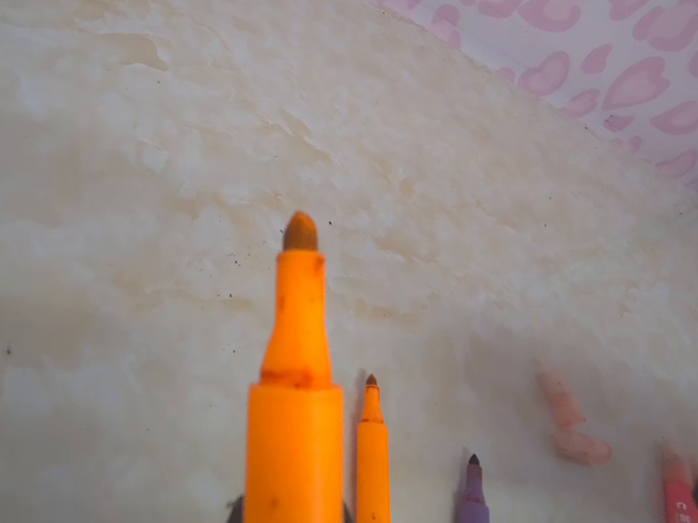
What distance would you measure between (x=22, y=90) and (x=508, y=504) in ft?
1.13

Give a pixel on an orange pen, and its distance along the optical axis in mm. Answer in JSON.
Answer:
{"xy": [292, 475], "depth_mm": 63}

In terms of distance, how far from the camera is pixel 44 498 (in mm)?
144

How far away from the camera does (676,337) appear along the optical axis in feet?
1.58

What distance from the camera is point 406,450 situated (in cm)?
24.4

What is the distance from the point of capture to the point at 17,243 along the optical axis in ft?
0.58

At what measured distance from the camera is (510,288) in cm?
36.8

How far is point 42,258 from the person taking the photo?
179mm

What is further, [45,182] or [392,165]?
[392,165]

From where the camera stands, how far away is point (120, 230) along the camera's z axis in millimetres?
206

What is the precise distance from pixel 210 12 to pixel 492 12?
35.8 cm

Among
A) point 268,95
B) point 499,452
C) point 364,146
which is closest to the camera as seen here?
point 499,452

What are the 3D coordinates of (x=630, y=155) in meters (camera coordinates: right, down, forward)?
(0.380, -0.136, 0.670)

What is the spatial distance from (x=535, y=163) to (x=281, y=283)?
48.3 centimetres

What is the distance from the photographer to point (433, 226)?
0.35 m

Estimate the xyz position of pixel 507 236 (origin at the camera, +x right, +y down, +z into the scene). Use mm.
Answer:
(132, -20, 400)

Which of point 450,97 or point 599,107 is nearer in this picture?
point 450,97

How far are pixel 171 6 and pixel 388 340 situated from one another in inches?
10.44
